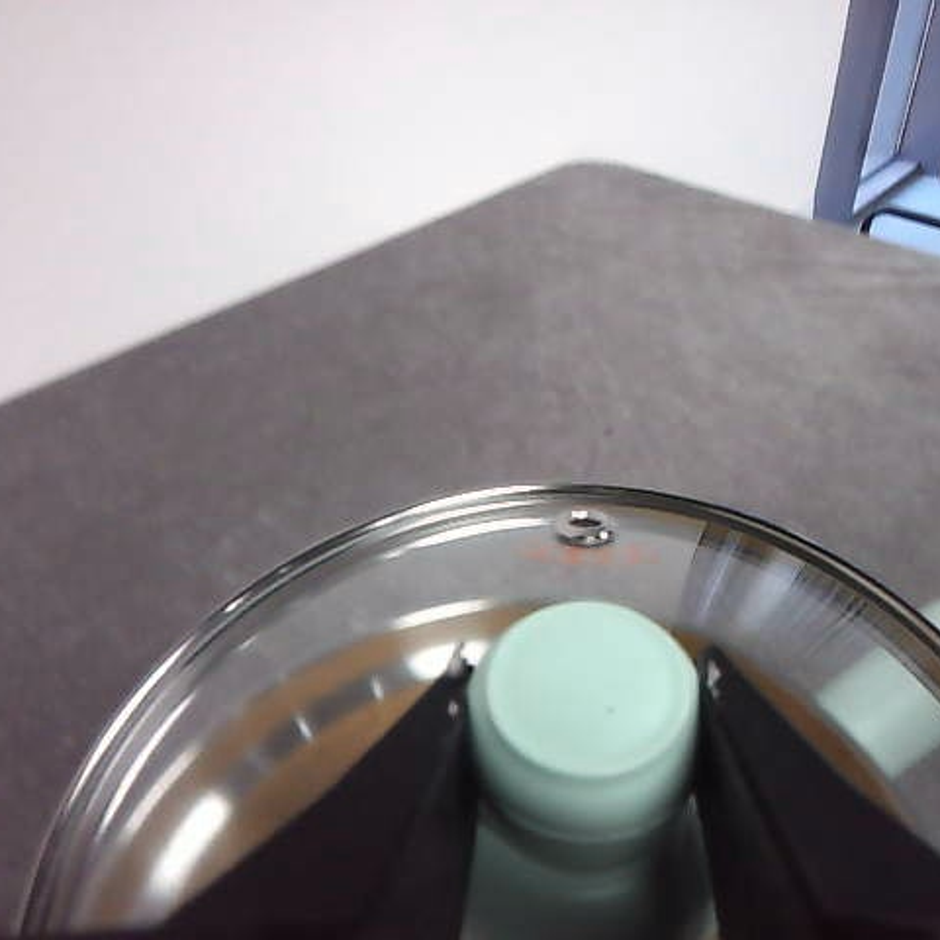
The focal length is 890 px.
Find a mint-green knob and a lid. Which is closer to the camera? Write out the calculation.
Mint-green knob: pixel (582, 700), depth ≈ 11.1 cm
Lid: pixel (255, 713), depth ≈ 16.1 cm
Depths: 11.1 < 16.1
Closer: mint-green knob
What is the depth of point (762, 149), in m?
1.183
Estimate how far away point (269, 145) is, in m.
0.597
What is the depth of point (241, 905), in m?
0.070
